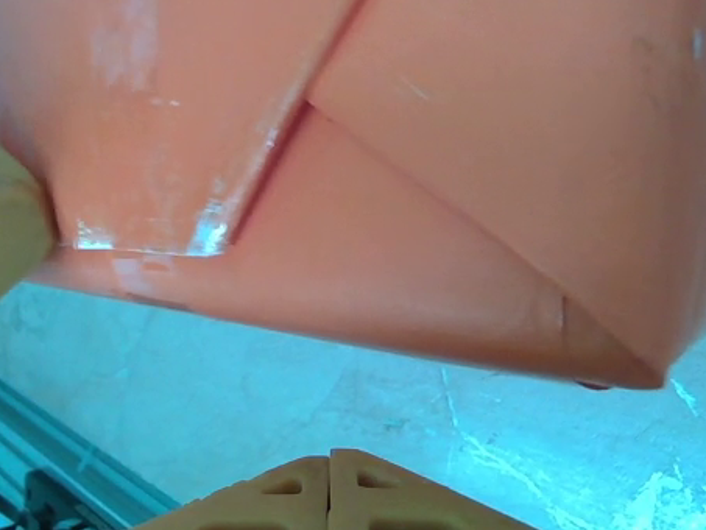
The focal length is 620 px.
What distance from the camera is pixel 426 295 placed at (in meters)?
0.064

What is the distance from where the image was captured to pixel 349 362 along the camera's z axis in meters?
0.266

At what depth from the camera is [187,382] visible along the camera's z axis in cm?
34.2

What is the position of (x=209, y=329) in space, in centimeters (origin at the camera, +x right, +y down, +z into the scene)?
(-7.8, 3.5, 32.9)

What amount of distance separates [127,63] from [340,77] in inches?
1.66

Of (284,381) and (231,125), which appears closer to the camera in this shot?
(231,125)

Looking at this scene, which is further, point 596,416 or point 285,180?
point 596,416

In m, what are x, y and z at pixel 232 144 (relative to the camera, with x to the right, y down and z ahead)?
(-0.015, -0.015, 0.078)

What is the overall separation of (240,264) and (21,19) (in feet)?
0.248

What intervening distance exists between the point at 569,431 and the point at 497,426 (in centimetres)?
2.6

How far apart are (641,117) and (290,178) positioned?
38mm

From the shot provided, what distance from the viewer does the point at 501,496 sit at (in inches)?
8.79

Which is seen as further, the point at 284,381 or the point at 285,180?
the point at 284,381

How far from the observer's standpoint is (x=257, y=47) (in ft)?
0.241

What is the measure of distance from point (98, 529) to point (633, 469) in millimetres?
347

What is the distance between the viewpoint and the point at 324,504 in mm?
75

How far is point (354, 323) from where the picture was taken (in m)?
0.072

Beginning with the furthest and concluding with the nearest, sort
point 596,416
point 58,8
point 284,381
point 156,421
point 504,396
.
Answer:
point 156,421 > point 284,381 > point 504,396 > point 596,416 > point 58,8

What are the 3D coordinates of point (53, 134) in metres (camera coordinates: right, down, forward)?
(-0.053, -0.023, 0.106)

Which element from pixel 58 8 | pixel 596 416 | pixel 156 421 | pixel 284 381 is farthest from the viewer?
pixel 156 421

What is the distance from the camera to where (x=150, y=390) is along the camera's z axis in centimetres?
36.7

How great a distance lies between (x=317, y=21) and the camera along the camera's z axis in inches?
2.66

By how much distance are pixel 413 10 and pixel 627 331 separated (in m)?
0.036
